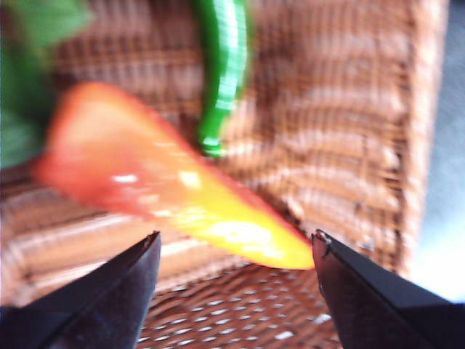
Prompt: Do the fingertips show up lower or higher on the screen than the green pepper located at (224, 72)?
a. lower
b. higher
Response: a

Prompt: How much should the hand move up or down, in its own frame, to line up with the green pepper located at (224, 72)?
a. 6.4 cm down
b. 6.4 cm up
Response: b

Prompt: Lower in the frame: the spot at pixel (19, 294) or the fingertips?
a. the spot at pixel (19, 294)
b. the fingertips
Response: a

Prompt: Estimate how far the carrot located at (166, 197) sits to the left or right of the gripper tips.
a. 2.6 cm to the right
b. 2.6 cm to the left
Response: b

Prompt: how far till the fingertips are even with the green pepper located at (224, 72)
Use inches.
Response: 0.6 in

